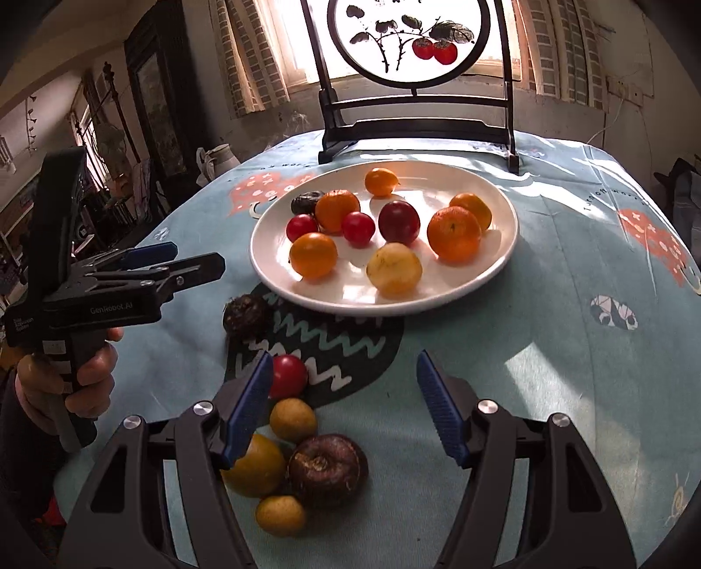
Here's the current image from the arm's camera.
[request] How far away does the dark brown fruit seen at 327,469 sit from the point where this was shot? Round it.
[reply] 11 centimeters
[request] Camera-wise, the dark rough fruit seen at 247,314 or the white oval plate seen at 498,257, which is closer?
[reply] the white oval plate
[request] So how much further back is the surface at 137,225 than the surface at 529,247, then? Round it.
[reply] 142 centimeters
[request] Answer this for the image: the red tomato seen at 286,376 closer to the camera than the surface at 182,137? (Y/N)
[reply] Y
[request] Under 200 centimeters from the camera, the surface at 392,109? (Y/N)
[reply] Y
